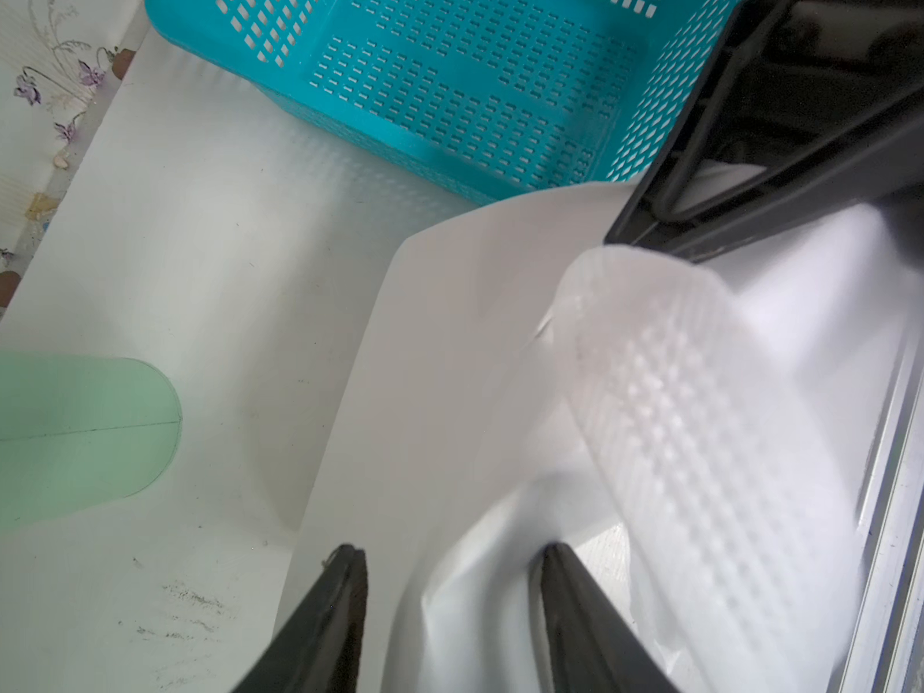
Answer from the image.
the green cup located at column 41, row 443 left or right of hand: Left.
the green cup located at column 41, row 443 z distance from camera: 8.3in.
